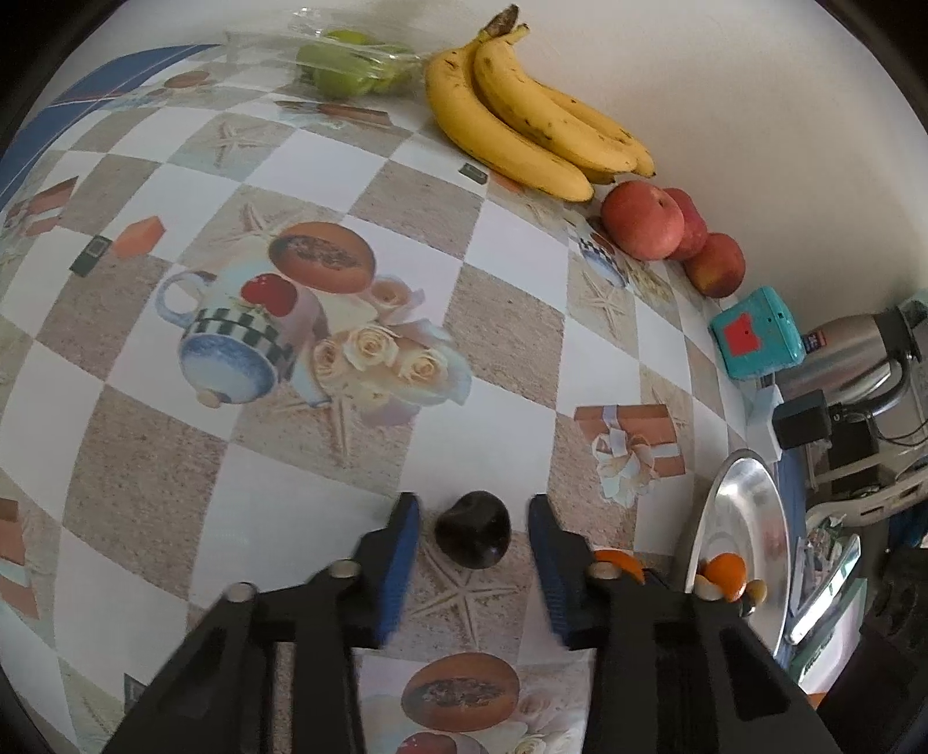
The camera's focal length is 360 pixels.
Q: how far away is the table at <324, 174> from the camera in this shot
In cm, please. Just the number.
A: 15.4
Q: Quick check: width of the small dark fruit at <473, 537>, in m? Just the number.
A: 0.027
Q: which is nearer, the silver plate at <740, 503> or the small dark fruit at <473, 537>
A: small dark fruit
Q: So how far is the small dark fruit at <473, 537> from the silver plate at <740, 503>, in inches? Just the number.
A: 10.3
